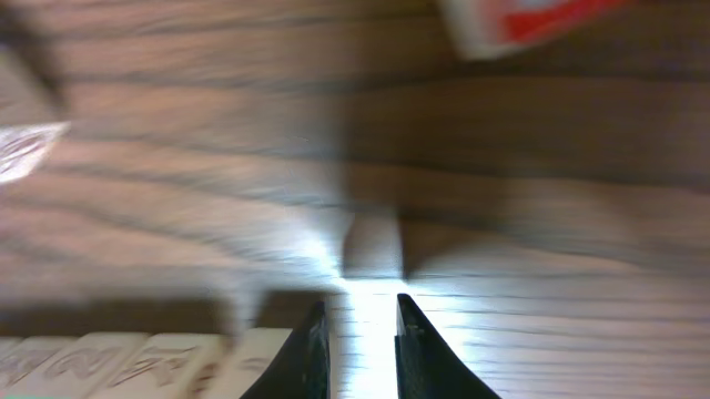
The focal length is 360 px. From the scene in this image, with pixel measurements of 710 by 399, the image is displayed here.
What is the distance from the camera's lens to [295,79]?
95 mm

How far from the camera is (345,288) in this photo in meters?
0.111

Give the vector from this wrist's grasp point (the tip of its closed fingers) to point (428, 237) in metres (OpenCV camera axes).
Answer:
(0.022, -0.024, 0.006)

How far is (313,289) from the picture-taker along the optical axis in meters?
0.113

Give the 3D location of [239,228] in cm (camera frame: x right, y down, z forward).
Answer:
(-3.5, 1.0, 11.1)

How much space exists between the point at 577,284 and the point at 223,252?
10.4cm

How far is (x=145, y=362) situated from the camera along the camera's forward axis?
0.115m

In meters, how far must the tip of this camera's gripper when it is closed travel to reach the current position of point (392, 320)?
0.021

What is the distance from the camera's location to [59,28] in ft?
0.338

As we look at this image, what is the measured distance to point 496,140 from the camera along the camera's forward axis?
0.090 meters

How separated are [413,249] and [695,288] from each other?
72 mm

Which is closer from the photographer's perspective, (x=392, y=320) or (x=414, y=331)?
(x=414, y=331)

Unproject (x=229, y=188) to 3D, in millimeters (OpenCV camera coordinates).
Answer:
(-37, -3, 108)

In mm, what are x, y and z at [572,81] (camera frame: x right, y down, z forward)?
(52, -27, 83)

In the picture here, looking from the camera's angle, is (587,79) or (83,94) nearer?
(587,79)

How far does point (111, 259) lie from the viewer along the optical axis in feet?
0.408

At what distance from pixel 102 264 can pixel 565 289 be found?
5.87 inches

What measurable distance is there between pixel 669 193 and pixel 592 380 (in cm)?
5.8

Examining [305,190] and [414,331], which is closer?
[414,331]

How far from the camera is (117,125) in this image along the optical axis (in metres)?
0.109

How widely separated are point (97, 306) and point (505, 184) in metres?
0.147

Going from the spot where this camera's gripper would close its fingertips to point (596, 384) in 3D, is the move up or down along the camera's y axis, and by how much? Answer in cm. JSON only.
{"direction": "down", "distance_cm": 2.0}

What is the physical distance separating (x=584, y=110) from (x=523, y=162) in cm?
1.8

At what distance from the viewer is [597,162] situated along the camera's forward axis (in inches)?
3.45

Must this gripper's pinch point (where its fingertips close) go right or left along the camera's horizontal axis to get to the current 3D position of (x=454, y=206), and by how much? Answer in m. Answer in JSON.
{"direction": "right", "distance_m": 0.028}
